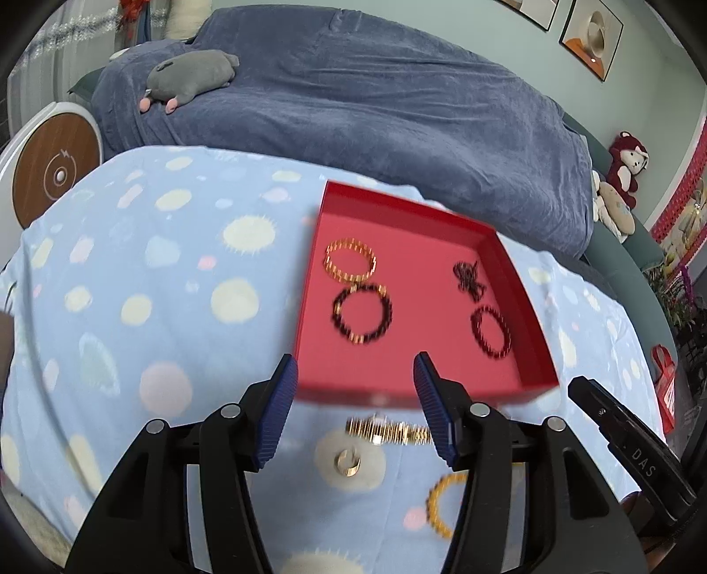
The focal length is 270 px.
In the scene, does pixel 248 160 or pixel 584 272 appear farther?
pixel 584 272

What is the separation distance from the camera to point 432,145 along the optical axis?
825mm

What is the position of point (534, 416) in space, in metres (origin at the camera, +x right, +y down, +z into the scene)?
(0.192, 0.138, 0.219)

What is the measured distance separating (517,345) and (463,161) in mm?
789

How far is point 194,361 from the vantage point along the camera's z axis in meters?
0.182

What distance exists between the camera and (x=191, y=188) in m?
0.318

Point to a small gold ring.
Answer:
(348,462)

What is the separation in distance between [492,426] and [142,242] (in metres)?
0.342

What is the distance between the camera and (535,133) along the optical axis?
101.7 cm

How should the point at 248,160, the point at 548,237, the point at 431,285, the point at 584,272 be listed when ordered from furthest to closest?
the point at 548,237
the point at 584,272
the point at 248,160
the point at 431,285

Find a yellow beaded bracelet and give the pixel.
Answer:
(442,504)

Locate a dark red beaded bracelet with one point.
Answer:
(491, 331)

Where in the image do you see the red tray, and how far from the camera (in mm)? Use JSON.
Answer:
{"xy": [421, 309], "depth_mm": 278}

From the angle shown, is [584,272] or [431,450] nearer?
[431,450]

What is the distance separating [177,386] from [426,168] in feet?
2.845

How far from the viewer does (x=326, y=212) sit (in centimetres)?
33.5

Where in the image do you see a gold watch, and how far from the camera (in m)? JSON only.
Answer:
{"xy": [389, 431], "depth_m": 0.187}

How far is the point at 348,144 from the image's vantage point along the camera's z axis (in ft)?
2.481

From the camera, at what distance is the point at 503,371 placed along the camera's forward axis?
9.80 inches

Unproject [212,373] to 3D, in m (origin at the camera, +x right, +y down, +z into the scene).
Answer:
(-0.108, 0.067, 0.181)

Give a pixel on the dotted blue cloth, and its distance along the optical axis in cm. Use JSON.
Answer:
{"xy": [154, 282], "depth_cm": 21.3}

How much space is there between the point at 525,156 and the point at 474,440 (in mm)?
1405

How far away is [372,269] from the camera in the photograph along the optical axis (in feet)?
0.944
